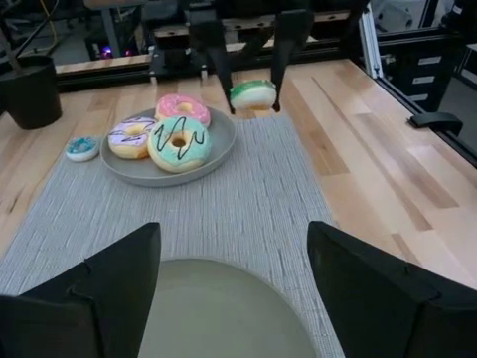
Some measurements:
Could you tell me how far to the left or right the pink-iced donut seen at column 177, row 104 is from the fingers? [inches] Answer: The arm's lateral step to align the jaws with the pink-iced donut seen at column 177, row 104 is 2.2 in to the left.
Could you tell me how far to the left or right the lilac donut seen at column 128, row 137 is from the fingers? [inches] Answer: The arm's lateral step to align the jaws with the lilac donut seen at column 128, row 137 is 4.8 in to the left.
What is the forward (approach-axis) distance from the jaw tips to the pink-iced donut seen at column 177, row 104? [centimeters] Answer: The forward distance from the fingertips along the tool axis to the pink-iced donut seen at column 177, row 104 is 39.4 cm.
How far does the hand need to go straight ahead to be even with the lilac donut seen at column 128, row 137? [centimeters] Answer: The lilac donut seen at column 128, row 137 lies ahead of the gripper tips, along the gripper axis, by 34.8 cm.
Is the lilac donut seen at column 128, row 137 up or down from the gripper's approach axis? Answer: To aim directly at the lilac donut seen at column 128, row 137, the end effector must shift, in its own frame, down.
